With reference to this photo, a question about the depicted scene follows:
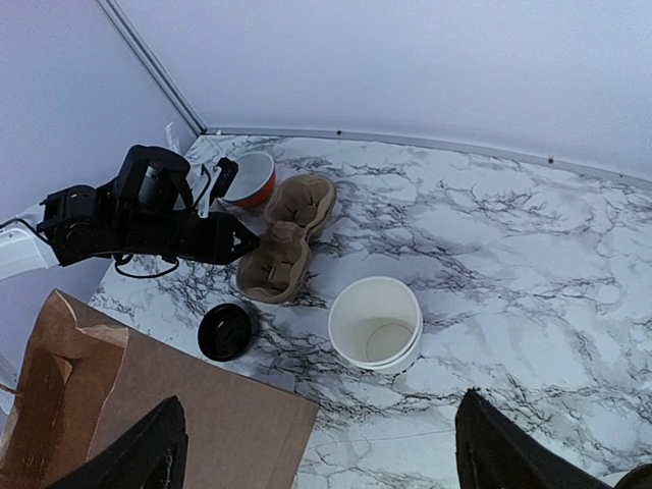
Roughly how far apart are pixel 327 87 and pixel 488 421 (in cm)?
63.4

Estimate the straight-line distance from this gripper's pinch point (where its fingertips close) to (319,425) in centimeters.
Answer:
35.0

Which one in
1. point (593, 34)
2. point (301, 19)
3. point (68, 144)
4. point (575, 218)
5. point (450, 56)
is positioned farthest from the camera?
point (68, 144)

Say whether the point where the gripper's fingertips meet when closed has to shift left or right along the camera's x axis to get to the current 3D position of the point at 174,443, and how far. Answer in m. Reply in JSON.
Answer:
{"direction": "left", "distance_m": 0.042}

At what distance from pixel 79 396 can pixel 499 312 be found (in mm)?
460

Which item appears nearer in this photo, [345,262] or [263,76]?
[345,262]

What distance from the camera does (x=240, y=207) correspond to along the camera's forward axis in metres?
0.62

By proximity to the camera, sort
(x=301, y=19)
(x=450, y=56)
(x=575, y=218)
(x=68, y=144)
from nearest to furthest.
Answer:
(x=575, y=218) < (x=450, y=56) < (x=301, y=19) < (x=68, y=144)

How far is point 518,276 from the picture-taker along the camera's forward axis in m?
0.41

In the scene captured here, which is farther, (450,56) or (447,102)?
(447,102)

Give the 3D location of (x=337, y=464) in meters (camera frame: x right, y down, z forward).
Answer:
(0.024, 0.265, 0.362)

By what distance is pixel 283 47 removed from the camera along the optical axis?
570mm

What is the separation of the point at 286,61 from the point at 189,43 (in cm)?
24.2

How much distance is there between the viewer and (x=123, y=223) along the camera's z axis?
0.34m

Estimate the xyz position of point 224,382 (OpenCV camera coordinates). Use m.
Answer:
(-0.069, 0.103, 0.239)

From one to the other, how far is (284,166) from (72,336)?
51.6cm

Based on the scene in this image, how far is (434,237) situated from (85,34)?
839mm

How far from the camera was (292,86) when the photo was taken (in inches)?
25.47

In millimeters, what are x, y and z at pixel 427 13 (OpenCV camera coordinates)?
(152, -316, 402)

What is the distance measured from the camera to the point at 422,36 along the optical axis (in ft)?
1.44

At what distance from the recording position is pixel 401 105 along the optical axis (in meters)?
0.57

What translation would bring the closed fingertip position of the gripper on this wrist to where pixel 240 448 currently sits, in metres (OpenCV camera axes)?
(-0.065, 0.121, 0.160)

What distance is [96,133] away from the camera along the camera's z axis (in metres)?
0.68

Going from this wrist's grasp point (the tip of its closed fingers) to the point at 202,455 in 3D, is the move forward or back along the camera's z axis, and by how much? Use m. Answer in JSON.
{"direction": "forward", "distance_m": 0.114}

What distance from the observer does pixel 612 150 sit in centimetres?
40.9

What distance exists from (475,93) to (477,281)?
29.0cm
